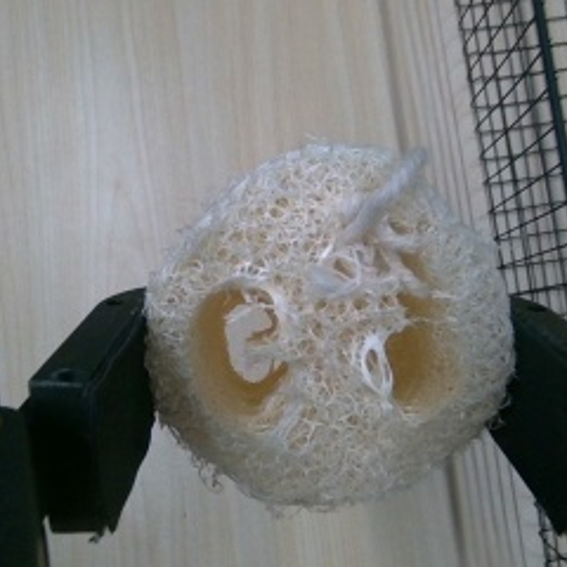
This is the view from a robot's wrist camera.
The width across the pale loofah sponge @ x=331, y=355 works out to 2.1in.
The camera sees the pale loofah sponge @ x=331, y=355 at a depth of 2.8in.
